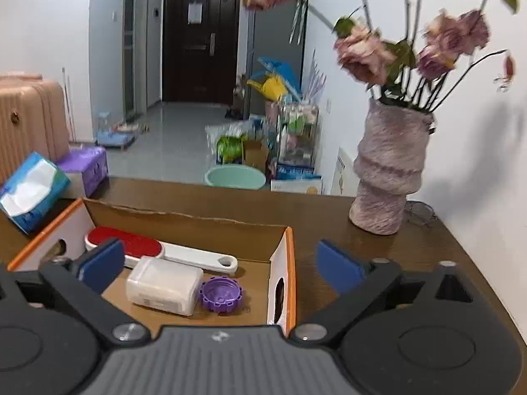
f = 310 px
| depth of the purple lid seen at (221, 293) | 14 inches. |
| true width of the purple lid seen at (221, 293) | 2 inches. |
